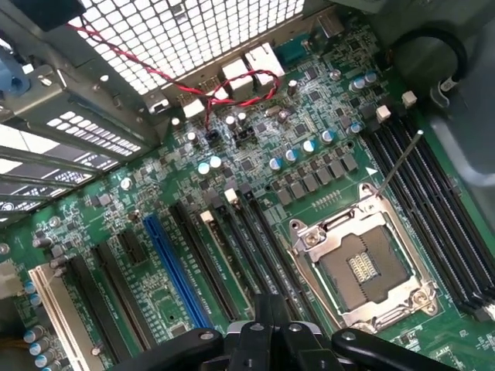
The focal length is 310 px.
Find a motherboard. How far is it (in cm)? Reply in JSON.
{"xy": [261, 202], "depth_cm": 21.7}
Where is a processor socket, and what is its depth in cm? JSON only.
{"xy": [360, 263], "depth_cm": 21.2}
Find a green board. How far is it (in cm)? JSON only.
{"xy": [165, 177], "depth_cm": 22.0}
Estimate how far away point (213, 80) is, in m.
0.207
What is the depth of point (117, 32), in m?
0.127
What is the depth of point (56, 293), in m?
0.203
